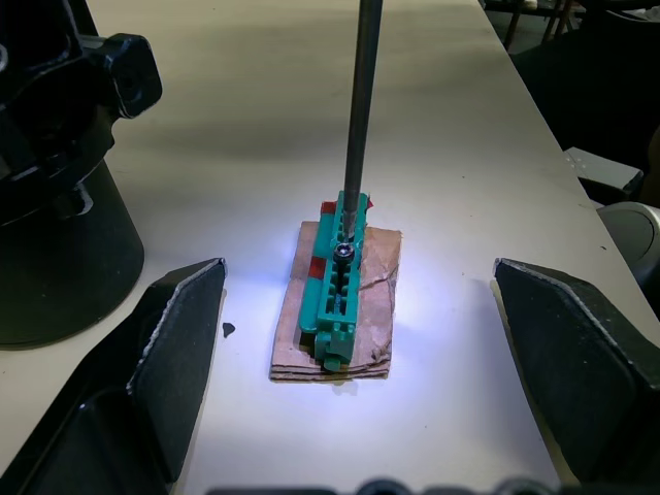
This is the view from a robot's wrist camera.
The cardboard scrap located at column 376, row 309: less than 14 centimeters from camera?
Yes.
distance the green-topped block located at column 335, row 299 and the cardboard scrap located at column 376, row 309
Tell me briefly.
Roughly 2.1 centimeters in a straight line.
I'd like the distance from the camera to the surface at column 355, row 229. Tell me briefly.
Looks like 9.5 centimeters.
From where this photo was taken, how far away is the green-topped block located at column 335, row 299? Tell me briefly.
8.7 centimeters from the camera.
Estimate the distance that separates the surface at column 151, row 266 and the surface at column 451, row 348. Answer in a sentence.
It comes to 8.3 centimeters.
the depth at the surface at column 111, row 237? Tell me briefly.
Close to 9.4 centimeters.
